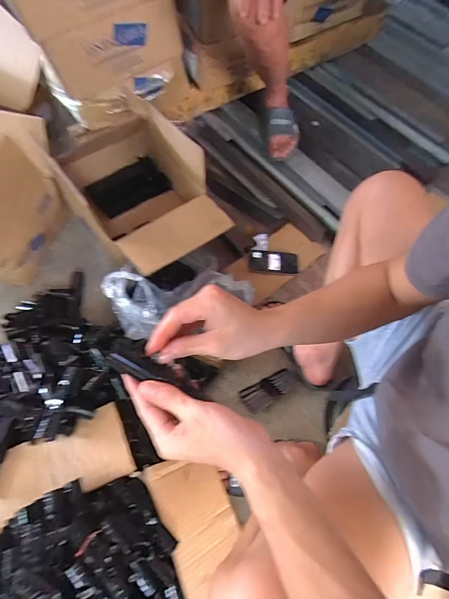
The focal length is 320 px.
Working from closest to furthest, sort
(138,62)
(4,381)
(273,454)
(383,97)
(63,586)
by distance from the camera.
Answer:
(273,454) < (63,586) < (4,381) < (138,62) < (383,97)

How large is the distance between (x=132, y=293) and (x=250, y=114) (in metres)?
0.77

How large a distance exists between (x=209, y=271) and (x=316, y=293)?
0.41 meters

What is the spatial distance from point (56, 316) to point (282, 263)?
613 mm

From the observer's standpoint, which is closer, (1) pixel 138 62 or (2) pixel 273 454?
(2) pixel 273 454

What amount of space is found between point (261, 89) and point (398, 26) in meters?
0.80

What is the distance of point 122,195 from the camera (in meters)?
1.01

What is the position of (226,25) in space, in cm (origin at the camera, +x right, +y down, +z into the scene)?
(0.5, -71.4, 84.6)

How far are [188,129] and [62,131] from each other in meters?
0.52

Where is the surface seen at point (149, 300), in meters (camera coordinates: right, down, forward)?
(-0.171, 0.002, 0.727)

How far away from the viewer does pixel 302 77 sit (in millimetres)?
1161

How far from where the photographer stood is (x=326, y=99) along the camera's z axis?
1.17 metres

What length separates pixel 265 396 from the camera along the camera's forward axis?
29.53 inches

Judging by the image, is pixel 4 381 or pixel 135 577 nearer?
pixel 135 577

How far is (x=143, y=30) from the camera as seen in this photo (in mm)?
756

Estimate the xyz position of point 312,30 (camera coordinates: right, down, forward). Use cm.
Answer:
(28.2, -85.7, 103.2)

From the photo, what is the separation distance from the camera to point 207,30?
2.829 feet

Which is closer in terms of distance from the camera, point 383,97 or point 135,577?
point 135,577

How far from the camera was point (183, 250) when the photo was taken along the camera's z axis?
2.571 feet

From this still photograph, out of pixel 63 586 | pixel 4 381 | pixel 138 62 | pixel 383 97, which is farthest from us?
pixel 383 97

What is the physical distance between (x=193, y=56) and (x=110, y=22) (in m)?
0.27

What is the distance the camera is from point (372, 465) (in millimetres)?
459

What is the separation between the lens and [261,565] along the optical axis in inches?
12.35
